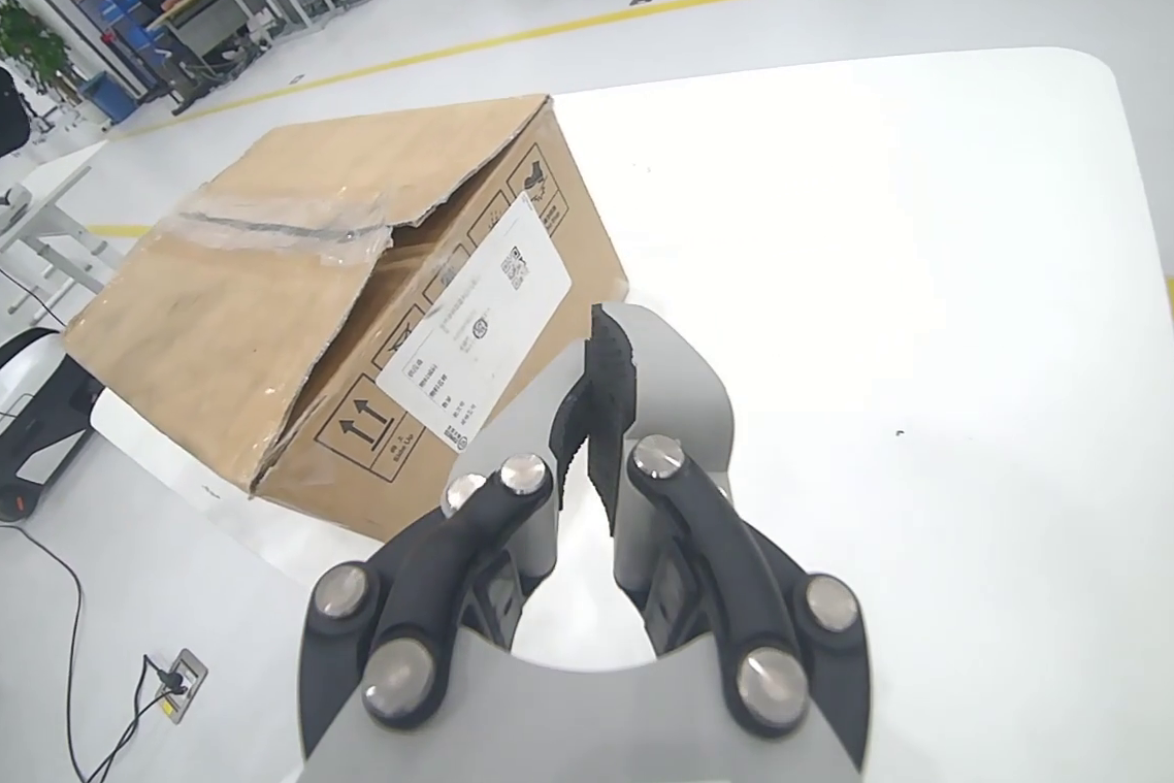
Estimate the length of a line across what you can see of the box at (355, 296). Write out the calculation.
Actual size ≈ 23.7 cm
Edges: (205, 464), (535, 96)
Size in the image = sqrt((535 - 205)^2 + (464 - 96)^2) = 494 px
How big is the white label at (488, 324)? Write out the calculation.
Actual size ≈ 12.6 cm
Edges: (416, 418), (552, 242)
Size in the image = sqrt((552 - 416)^2 + (418 - 242)^2) = 222 px
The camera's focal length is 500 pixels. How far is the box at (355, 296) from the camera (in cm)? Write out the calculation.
Distance = focal length * actual size / size in the image = 500 * 23.7 / 494 = 24.0 cm
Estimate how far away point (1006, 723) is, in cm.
18.6
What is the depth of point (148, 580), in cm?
122.2
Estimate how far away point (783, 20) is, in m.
1.725
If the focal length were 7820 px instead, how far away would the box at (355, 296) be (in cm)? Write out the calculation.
Distance = focal length * actual size / size in the image = 7820 * 23.7 / 494 = 375.2 cm
